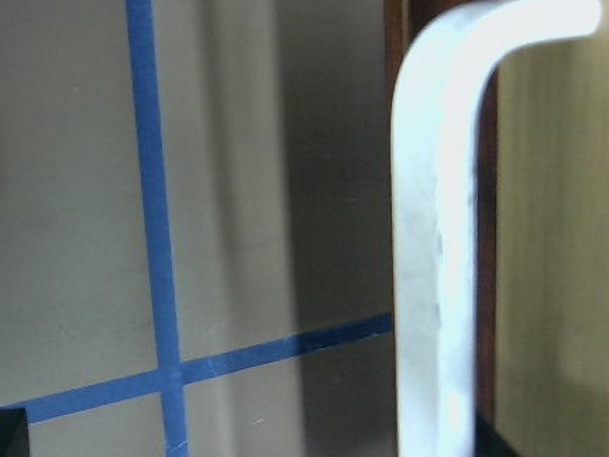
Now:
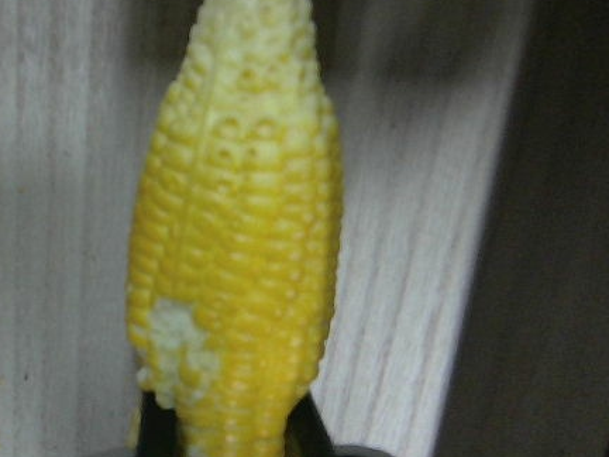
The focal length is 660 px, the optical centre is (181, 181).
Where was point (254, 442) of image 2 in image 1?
out of view
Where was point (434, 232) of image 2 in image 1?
out of view
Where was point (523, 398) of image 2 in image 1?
out of view
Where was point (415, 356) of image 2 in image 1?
out of view
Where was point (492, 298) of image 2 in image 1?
out of view
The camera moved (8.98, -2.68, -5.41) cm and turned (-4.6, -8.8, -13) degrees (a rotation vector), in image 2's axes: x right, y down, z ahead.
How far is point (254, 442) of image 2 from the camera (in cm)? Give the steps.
Same point in image 1: out of view, so can't triangulate
Estimated depth ≈ 12.6 cm
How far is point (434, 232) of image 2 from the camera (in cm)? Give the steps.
Same point in image 1: out of view, so can't triangulate
Estimated depth ≈ 18.2 cm
